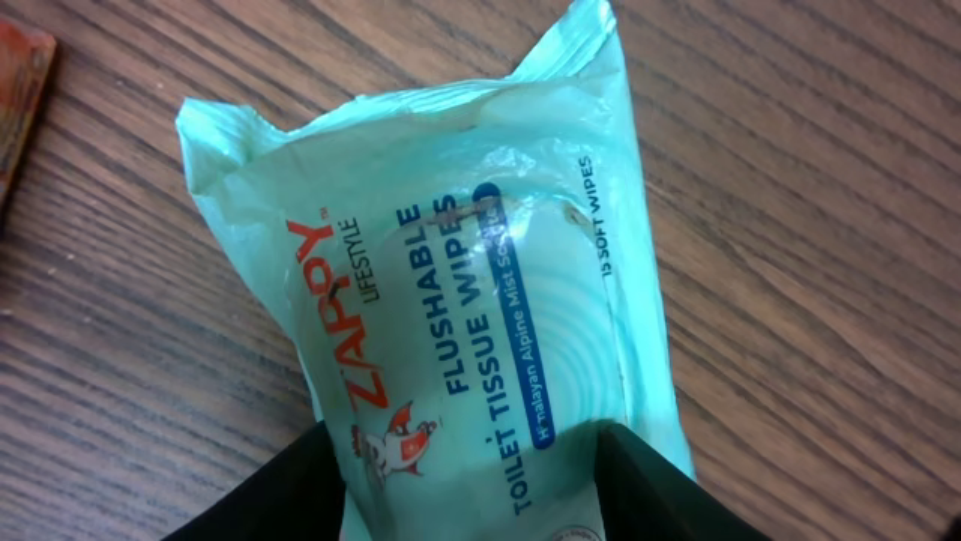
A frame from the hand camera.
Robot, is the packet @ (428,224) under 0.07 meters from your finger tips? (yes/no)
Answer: yes
